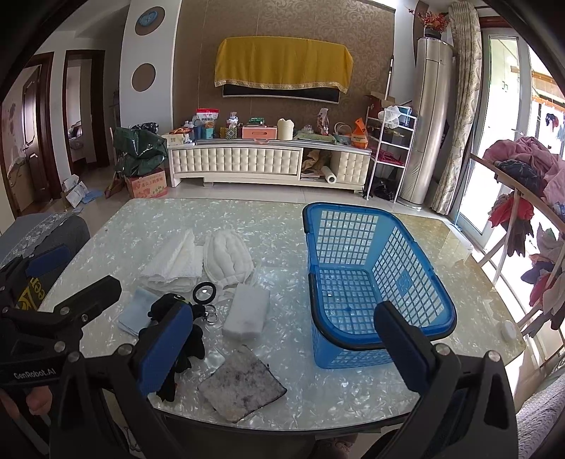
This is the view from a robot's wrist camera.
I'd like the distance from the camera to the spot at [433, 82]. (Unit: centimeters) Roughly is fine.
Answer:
roughly 113 centimeters
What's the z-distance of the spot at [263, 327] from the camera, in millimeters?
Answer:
roughly 297 millimeters
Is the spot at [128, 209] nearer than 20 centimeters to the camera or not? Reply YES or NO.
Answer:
NO
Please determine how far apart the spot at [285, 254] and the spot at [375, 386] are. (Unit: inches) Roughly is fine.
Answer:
roughly 12 inches
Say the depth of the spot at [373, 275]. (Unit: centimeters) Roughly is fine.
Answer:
roughly 40 centimeters
